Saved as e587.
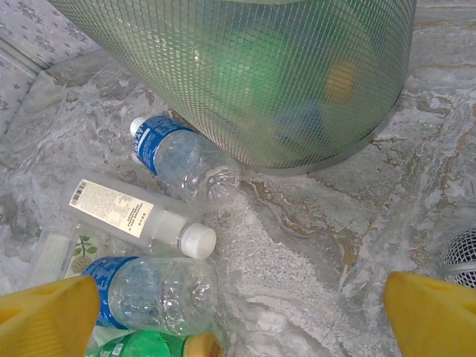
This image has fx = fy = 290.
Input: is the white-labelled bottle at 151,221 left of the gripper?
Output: Yes
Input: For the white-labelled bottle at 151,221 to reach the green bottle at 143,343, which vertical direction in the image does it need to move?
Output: Down
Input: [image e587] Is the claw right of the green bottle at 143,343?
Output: Yes
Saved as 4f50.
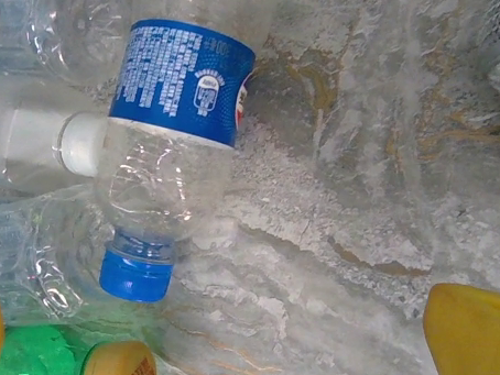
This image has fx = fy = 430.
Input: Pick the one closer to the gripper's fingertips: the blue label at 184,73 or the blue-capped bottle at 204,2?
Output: The blue label
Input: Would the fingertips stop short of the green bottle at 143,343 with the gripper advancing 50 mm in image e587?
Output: Yes
